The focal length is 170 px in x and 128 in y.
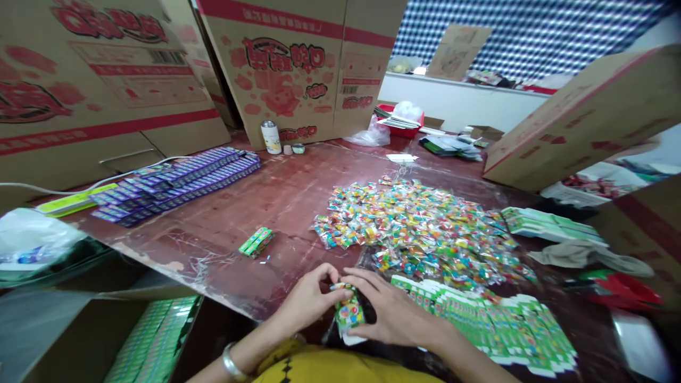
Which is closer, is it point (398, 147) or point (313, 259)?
point (313, 259)

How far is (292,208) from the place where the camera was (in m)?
0.571

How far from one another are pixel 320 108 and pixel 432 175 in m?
0.727

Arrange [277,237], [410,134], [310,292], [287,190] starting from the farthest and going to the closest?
[410,134] > [287,190] > [277,237] > [310,292]

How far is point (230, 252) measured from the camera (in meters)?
0.431

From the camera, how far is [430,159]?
3.293ft

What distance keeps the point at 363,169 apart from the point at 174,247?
0.740m

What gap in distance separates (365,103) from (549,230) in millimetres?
1081

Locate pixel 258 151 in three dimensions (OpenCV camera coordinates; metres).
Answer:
(-0.435, -0.262, 0.851)

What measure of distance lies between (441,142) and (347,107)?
2.205ft

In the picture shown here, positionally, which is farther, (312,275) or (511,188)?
(511,188)

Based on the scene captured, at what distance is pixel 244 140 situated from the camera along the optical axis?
3.305 feet

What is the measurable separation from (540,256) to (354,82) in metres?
1.171

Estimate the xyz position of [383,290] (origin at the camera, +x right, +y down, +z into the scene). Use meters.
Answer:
(0.065, 0.224, 0.281)

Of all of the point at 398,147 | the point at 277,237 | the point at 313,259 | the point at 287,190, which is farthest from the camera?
the point at 398,147

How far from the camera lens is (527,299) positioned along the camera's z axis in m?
0.411

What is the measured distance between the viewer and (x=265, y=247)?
45.1cm

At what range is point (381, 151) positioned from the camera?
1.020 metres

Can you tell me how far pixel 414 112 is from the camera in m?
1.335

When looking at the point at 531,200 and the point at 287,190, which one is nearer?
the point at 287,190

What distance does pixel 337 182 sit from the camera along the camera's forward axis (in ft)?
2.350

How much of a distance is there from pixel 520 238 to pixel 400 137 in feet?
3.191

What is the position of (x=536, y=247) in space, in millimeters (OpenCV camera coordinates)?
(639, 255, 555)
